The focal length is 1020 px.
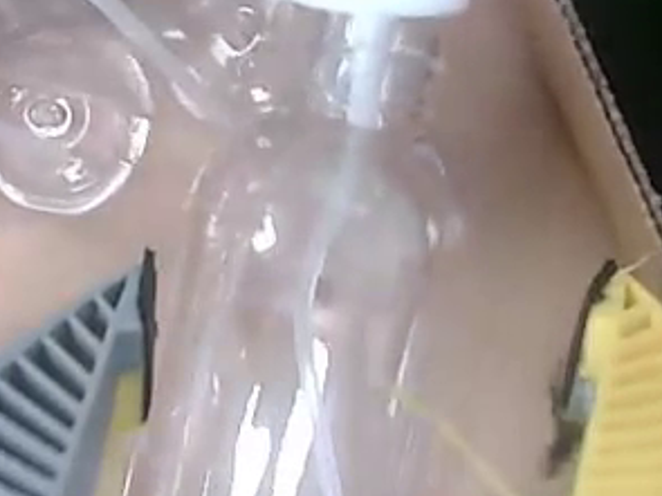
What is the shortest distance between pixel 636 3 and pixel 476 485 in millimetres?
85

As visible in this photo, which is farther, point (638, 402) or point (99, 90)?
point (99, 90)

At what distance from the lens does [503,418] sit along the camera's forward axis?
17.6cm

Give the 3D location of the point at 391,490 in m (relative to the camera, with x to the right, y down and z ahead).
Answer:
(0.010, 0.040, 0.175)

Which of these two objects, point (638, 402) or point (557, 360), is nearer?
point (638, 402)

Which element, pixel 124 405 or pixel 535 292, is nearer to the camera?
pixel 124 405

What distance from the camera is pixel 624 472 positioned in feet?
0.325

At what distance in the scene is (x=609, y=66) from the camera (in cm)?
17.4

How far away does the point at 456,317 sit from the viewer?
17.7 cm

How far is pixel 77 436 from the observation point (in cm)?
10.2

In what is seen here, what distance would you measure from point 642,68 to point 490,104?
0.026 metres

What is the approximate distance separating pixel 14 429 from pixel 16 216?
106 millimetres

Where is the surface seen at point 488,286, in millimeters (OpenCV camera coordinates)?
(27, 6, 176)

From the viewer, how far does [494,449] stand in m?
0.176

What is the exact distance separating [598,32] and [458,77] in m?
0.024

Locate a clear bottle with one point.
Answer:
[292, 371]

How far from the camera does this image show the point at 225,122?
7.28 inches

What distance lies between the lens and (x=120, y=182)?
0.635 feet
